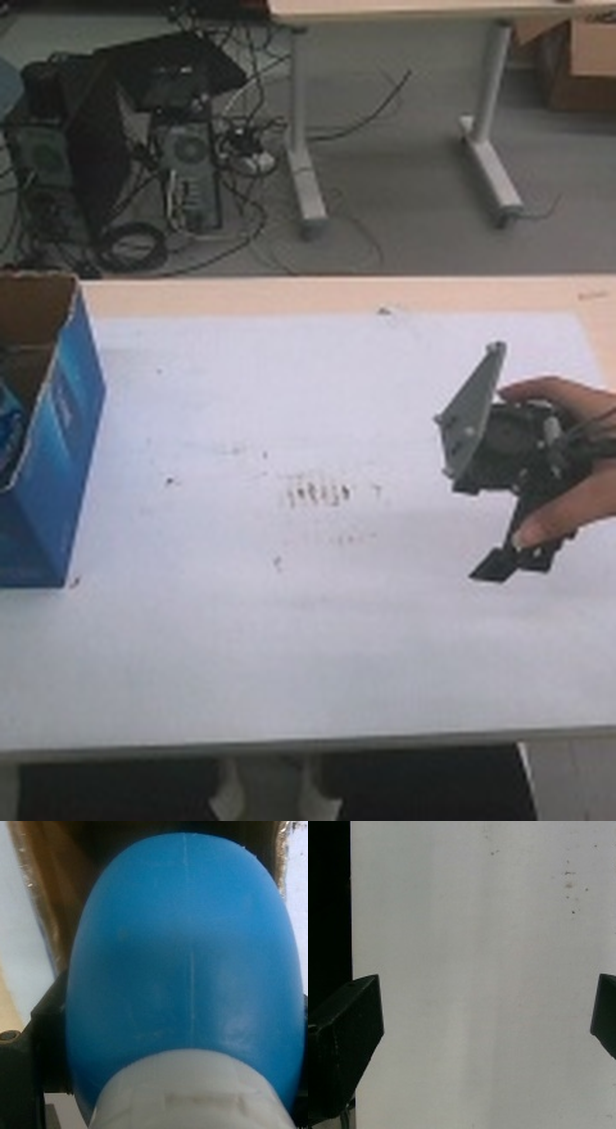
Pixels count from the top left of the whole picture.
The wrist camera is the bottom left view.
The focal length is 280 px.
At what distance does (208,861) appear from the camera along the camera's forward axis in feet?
0.241

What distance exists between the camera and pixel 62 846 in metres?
0.145

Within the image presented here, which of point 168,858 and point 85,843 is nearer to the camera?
point 168,858

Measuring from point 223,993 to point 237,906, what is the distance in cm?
2.2

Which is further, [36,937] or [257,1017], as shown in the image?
[36,937]

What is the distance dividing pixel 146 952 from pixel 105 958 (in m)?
0.011

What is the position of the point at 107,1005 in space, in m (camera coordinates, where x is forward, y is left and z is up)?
(0.066, 0.011, -0.007)

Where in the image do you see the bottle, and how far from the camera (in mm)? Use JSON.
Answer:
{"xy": [187, 969], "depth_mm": 64}

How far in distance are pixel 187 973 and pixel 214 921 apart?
0.014 meters

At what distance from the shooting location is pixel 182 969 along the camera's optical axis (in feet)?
0.211

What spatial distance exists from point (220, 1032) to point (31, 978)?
279mm

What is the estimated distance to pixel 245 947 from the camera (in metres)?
0.067

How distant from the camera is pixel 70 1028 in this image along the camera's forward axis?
7.2cm

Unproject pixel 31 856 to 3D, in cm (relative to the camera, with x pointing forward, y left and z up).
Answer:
(10.4, 4.7, 4.6)

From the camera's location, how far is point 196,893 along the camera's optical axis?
6.9 centimetres

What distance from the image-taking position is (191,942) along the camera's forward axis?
0.214 ft

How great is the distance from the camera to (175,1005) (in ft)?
0.207

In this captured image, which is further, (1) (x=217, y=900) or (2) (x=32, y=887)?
(2) (x=32, y=887)
